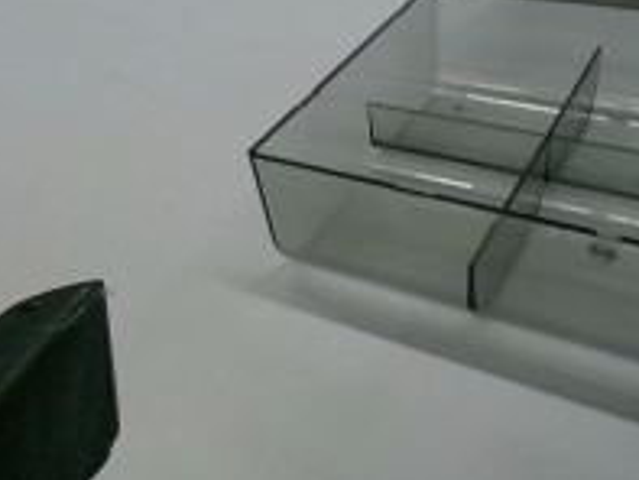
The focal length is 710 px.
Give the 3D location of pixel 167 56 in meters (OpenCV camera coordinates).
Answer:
(-0.073, -0.088, 0.345)

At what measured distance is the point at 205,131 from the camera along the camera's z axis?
28.7 cm

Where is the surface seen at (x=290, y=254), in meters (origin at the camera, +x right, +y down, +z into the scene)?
(-0.008, 0.004, 0.208)

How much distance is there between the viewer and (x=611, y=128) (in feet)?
0.81

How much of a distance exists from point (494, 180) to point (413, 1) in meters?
0.07

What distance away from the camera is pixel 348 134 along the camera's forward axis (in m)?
0.23

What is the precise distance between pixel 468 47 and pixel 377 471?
0.17 metres

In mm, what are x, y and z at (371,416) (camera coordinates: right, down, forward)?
(13, 43, 170)

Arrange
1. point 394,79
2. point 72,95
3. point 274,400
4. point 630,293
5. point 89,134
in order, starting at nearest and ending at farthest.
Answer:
point 630,293
point 274,400
point 394,79
point 89,134
point 72,95

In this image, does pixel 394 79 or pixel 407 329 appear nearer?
pixel 407 329

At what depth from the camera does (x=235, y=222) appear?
0.24m

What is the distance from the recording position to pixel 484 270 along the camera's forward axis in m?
0.17

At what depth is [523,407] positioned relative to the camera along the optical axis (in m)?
0.17

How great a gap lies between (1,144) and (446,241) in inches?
8.38

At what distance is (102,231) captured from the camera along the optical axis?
24.4 cm

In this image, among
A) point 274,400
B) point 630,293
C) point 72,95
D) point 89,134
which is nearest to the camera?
point 630,293

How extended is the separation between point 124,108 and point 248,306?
0.14m

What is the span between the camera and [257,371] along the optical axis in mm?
187

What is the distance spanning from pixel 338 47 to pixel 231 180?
10.7cm

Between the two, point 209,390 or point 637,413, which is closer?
point 637,413

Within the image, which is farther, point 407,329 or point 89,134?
point 89,134

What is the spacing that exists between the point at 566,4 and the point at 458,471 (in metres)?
0.17

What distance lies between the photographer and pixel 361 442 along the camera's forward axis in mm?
165
